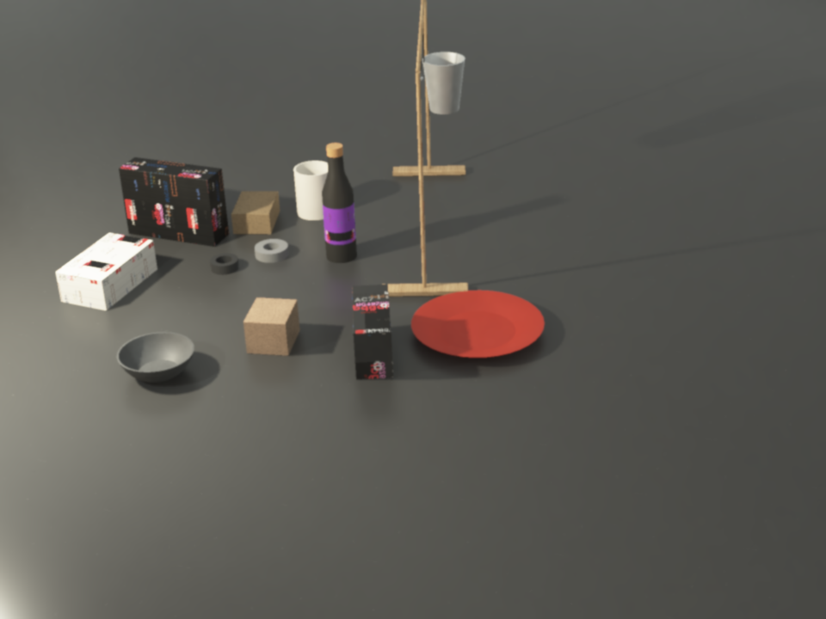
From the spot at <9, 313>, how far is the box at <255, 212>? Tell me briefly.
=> roughly 1.7 ft
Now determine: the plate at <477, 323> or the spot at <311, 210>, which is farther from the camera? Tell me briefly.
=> The spot at <311, 210> sits farther back.
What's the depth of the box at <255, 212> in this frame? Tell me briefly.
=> 8.5 ft from the camera.
